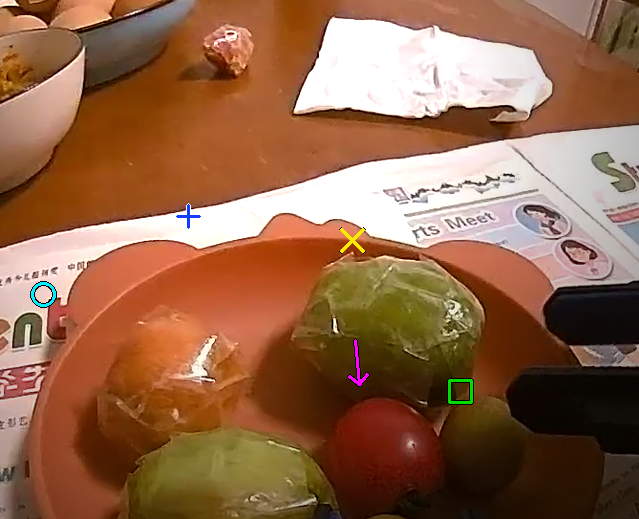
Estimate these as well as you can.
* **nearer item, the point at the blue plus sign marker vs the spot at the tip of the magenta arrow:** the spot at the tip of the magenta arrow
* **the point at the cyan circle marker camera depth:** 21cm
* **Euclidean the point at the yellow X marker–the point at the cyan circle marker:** 12cm
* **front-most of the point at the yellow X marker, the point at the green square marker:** the point at the green square marker
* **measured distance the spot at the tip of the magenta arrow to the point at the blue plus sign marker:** 12cm
